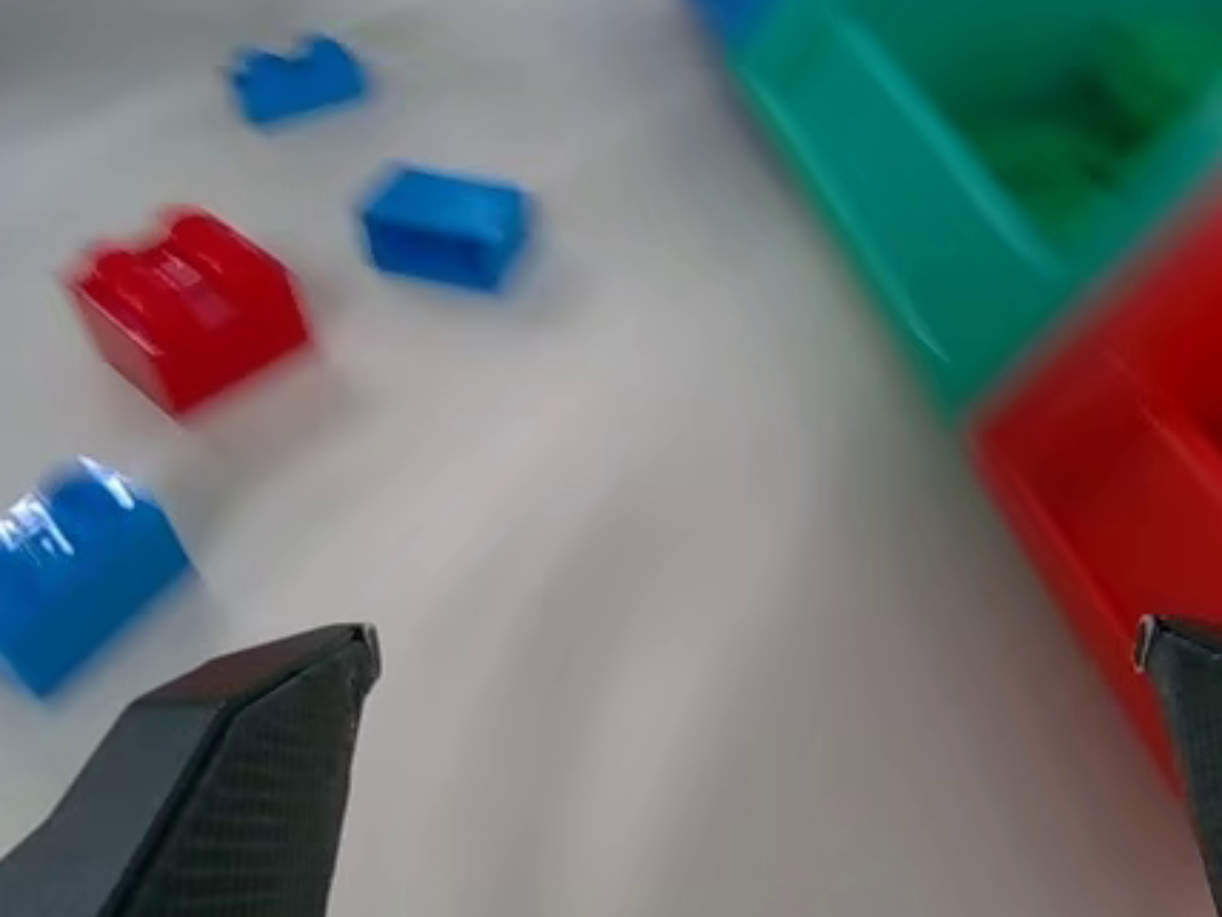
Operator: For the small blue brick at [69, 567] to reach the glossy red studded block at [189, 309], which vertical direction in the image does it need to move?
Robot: Up
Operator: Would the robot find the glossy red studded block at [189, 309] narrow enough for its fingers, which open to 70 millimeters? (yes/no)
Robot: Yes
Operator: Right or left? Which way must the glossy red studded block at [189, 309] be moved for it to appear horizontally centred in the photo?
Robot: Right
